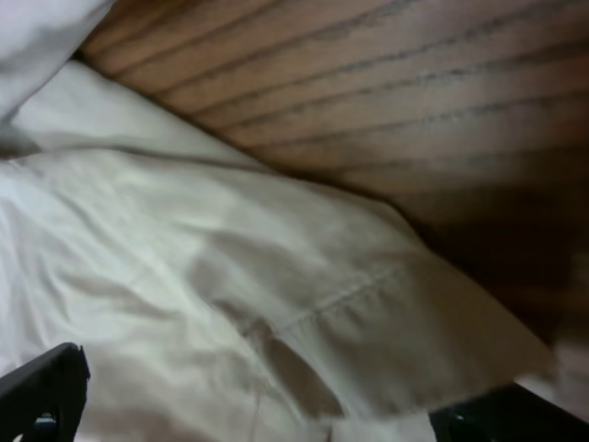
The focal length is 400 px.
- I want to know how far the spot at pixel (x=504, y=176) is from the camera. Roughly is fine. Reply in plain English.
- Close to 0.10 metres.
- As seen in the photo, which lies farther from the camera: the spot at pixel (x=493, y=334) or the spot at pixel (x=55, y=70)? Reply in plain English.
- That would be the spot at pixel (x=55, y=70).
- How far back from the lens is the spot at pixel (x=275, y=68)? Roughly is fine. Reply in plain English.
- The depth is 0.11 metres.
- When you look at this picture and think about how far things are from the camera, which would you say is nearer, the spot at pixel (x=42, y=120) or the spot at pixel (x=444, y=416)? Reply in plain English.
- That's the spot at pixel (x=444, y=416).
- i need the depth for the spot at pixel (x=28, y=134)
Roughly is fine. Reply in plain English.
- Its depth is about 0.16 metres.
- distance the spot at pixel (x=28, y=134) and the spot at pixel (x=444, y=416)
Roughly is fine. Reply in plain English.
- I'd say 0.18 metres.
